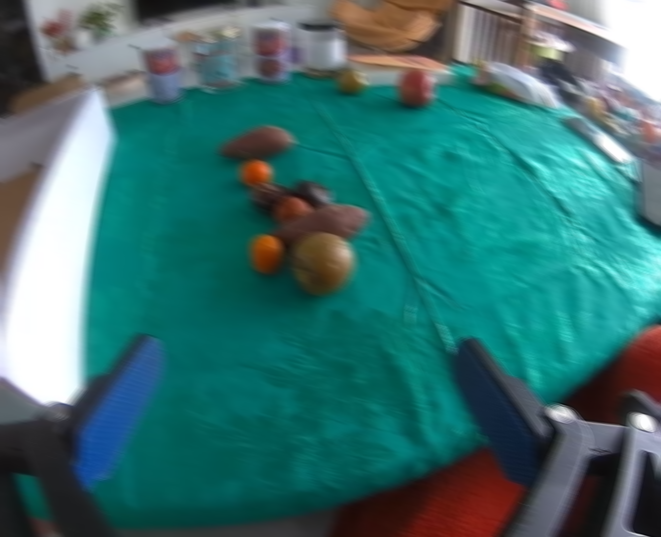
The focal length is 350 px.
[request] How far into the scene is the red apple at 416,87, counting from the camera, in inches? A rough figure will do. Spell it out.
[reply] nineteen inches
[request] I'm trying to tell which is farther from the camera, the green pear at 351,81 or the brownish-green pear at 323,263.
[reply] the green pear
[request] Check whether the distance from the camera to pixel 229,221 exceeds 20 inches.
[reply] nope
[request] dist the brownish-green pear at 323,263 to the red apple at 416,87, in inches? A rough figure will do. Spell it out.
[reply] sixteen inches
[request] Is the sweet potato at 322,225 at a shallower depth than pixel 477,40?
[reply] yep
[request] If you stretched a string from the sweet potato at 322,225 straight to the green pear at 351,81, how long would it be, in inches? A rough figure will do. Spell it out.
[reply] fifteen inches
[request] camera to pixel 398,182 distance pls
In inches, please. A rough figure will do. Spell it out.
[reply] fifteen inches
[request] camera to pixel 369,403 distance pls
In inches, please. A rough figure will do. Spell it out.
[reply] nine inches
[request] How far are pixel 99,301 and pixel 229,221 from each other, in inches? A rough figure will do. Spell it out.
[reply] six inches
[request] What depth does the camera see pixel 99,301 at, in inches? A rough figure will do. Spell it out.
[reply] ten inches
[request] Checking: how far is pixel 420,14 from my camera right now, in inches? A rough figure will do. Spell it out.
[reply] sixty-seven inches
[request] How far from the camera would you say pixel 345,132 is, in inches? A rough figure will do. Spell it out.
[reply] eighteen inches
